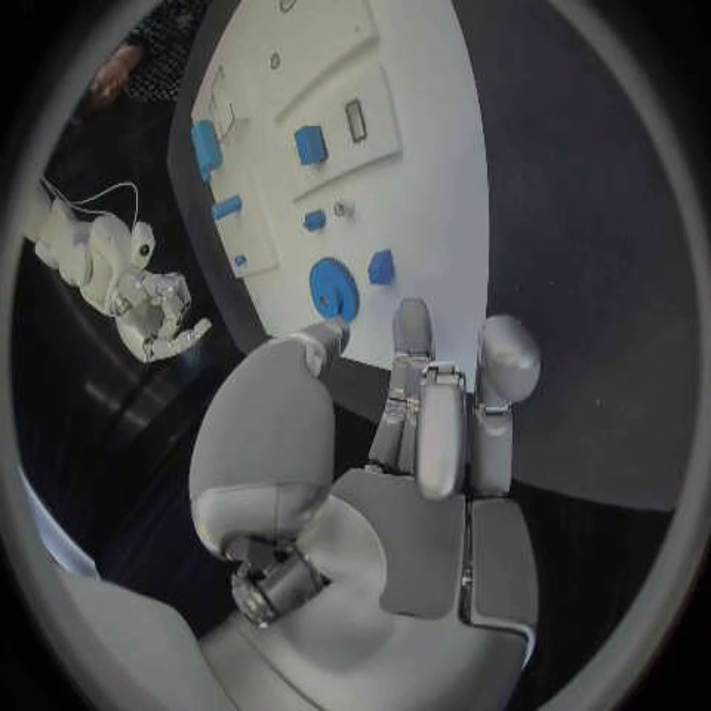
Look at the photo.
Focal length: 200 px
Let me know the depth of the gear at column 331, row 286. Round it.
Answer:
~19 cm
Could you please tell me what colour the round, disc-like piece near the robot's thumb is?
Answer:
The round piece is blue.
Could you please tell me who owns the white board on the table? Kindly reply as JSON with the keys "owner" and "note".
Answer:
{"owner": null, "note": "I'm sorry, but I can't tell who owns the board from the photo."}
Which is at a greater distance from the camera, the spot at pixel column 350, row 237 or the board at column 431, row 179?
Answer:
the spot at pixel column 350, row 237
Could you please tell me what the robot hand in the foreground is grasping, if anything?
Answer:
Nothing is in its grasp.
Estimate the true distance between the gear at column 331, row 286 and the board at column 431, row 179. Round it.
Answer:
~12 cm
